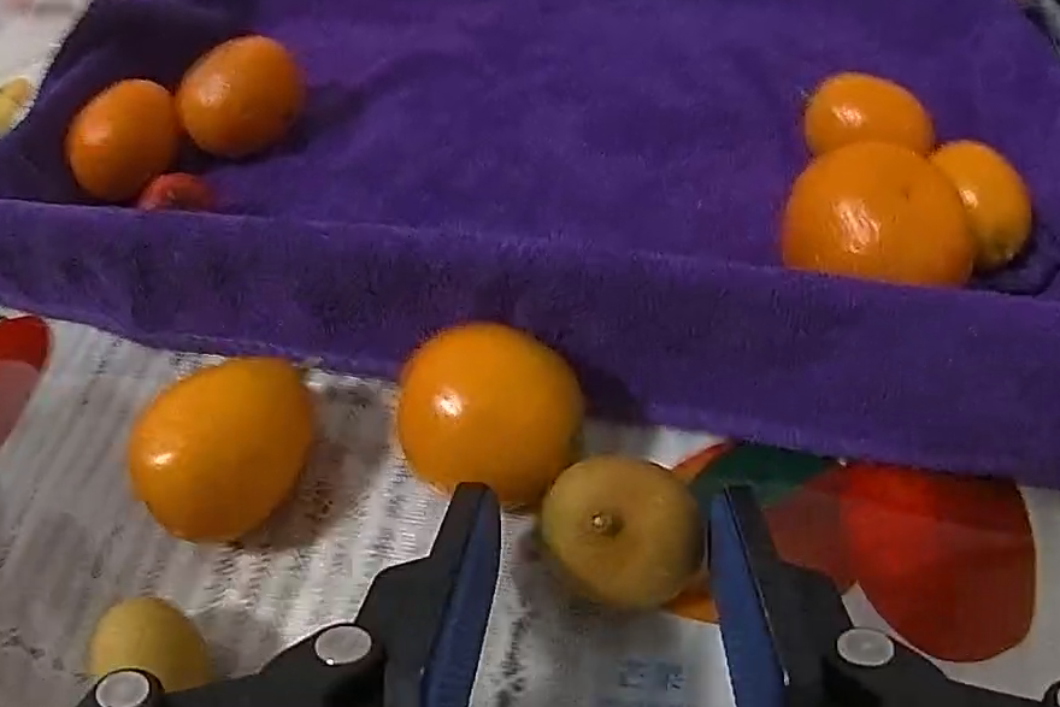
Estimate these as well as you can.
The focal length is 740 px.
Q1. Does the left half of the photo contain less or more of the small yellow fruit at <147, 644> than the right half?
A1. more

Q2. If you spun the picture half a turn, which of the yellow-green fruit at <623, 530> or the small yellow fruit at <147, 644> would sit lower in the frame?
A2. the yellow-green fruit

Q3. If a bug swapped left and right in a detector, which object would it wrongly call the left one, the small yellow fruit at <147, 644> or the yellow-green fruit at <623, 530>?
A3. the yellow-green fruit

Q4. If the photo is rotated 90 degrees clockwise, which ends up farther left: the small yellow fruit at <147, 644> or the yellow-green fruit at <623, 530>?
A4. the small yellow fruit

